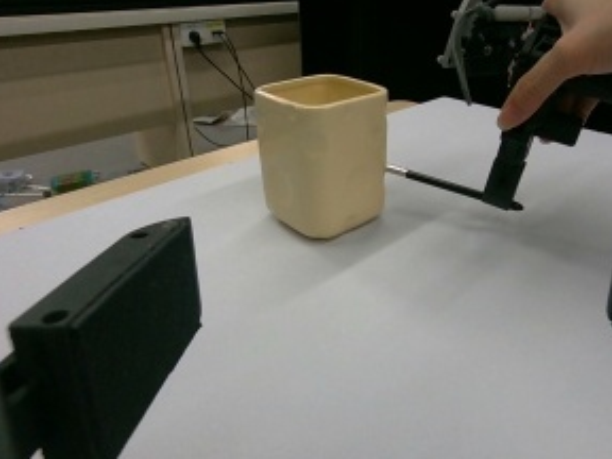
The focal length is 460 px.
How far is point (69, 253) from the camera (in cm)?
35.1
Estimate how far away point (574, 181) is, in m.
0.48
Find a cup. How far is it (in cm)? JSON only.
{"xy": [321, 111], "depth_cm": 31.4}
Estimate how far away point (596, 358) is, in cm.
26.5
